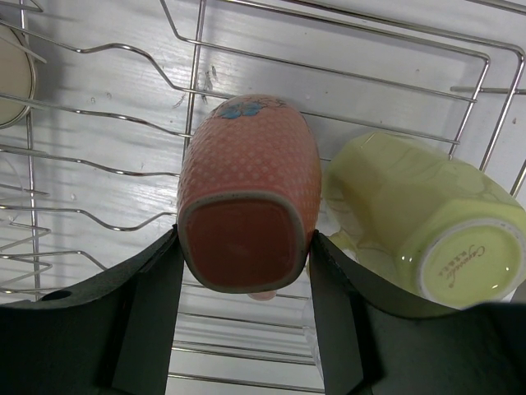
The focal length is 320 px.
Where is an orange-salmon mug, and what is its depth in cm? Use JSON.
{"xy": [249, 197], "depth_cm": 12.0}
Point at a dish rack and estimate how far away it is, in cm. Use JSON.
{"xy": [393, 74], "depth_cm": 23.8}
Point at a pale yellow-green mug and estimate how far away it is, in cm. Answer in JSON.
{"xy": [426, 221], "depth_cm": 13.1}
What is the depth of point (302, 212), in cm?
12.8
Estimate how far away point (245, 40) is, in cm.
22.8
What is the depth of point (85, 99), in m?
0.238
